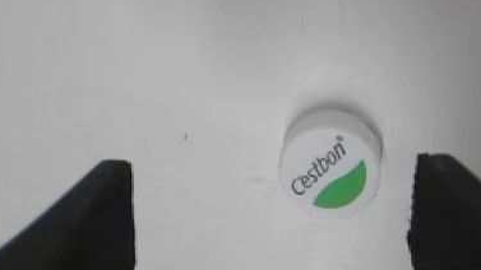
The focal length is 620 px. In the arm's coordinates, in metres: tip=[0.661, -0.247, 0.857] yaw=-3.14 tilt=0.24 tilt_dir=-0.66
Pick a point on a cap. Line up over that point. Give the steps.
Cap: pixel (331, 161)
Where the gripper would land: (316, 88)
Error right in the image ≈ 0.006 m
Error up in the image ≈ -0.019 m
Image right, in the arm's axes = (cos(yaw), sin(yaw)) = (cos(-3.14), sin(-3.14)) = (-1.000, -0.002)
Image up, in the arm's axes = (-sin(yaw), cos(yaw)) = (0.002, -1.000)
Move = error right × image right + error up × image up = 0.006 × (-1.000, -0.002) + (-0.019) × (0.002, -1.000) = (-0.006, 0.019) m
New position = tip + move = (0.661, -0.247) + (-0.006, 0.019) = (0.655, -0.228) m
Distance to move = √((-0.006)² + 0.019²) = 0.01992 m
Lined up before moving (within 0.02 m)? 0.01992 < 0.02, so yes
